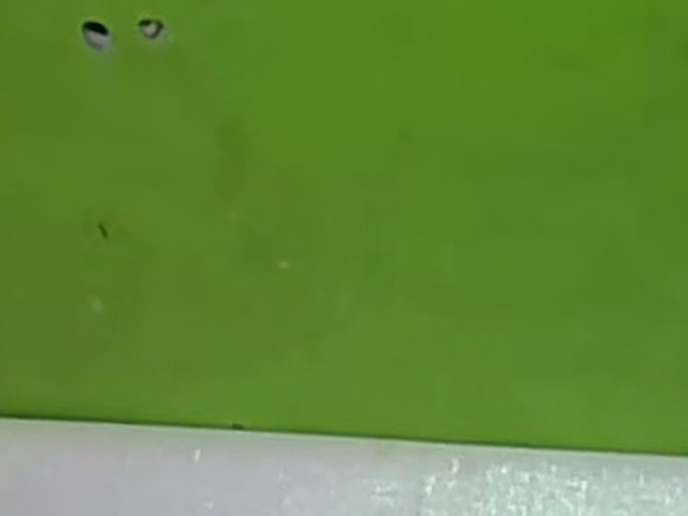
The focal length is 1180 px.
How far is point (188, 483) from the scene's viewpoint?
27.38 inches

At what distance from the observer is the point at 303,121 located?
0.527 metres

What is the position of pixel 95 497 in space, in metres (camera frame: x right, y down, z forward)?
(-0.141, 0.139, 0.690)

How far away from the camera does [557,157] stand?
20.87 inches

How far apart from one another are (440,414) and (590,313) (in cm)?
12.3

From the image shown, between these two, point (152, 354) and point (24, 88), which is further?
point (152, 354)

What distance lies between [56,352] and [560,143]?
326 mm

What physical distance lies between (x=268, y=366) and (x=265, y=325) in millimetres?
42

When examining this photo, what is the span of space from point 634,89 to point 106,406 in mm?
400

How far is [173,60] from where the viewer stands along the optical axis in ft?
1.679

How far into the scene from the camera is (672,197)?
534mm

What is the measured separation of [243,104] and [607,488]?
315 mm

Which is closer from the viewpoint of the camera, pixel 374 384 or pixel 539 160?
pixel 539 160

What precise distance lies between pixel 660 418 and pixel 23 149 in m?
0.370

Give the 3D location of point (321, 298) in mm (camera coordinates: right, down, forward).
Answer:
(-10, 22, 614)

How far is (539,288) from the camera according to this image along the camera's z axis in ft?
1.957

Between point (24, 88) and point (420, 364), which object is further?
point (420, 364)

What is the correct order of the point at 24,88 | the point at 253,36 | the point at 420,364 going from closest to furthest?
the point at 253,36, the point at 24,88, the point at 420,364

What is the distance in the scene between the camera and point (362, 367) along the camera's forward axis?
65.7 centimetres

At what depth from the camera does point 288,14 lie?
0.484 metres

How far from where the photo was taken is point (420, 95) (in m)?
0.511

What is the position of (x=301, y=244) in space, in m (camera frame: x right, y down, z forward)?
(-0.019, -0.006, 0.587)

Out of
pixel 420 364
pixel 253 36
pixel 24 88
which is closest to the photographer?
pixel 253 36
